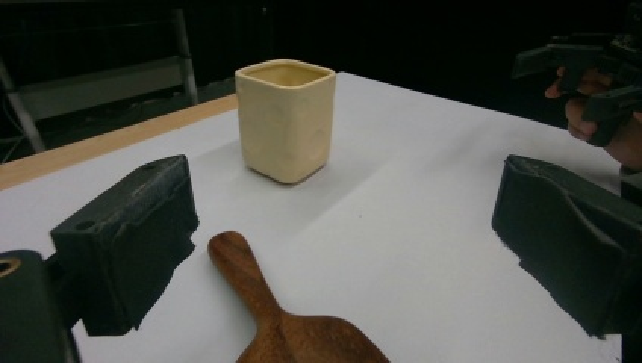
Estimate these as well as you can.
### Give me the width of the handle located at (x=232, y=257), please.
Best guess: 0.9 inches.

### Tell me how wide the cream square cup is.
3.8 inches or so.

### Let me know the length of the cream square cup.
I'd put the cream square cup at 5.4 inches.

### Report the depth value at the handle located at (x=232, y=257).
Estimated at 9.3 inches.

